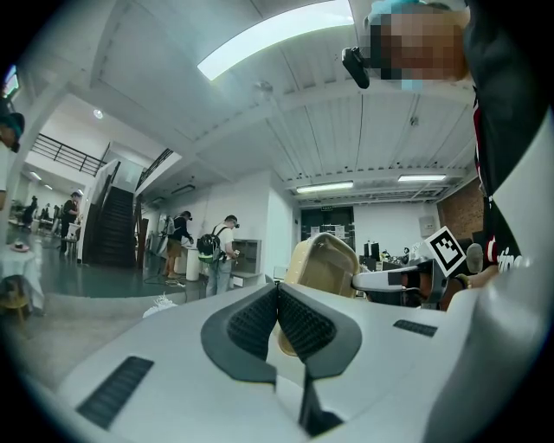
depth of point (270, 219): 269.4 centimetres.
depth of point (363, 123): 149.9 centimetres.
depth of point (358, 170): 270.0 centimetres.
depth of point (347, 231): 430.9 centimetres.
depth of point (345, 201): 410.4 centimetres.
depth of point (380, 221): 380.3 centimetres.
